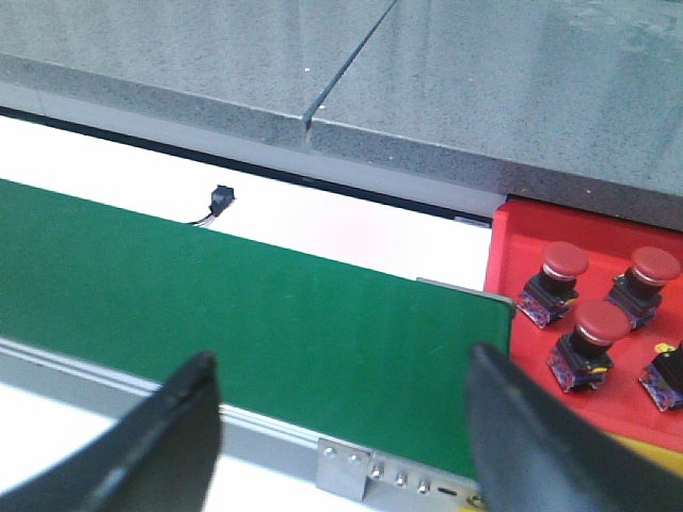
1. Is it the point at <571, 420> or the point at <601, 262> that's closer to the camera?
The point at <571, 420>
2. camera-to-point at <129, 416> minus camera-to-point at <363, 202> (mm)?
Approx. -524 mm
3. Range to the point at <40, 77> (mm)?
Approx. 626 mm
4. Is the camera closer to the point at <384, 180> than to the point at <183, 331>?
No
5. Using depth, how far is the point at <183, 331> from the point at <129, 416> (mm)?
Approx. 303 mm
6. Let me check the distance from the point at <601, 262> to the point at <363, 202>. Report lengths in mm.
Approx. 259 mm
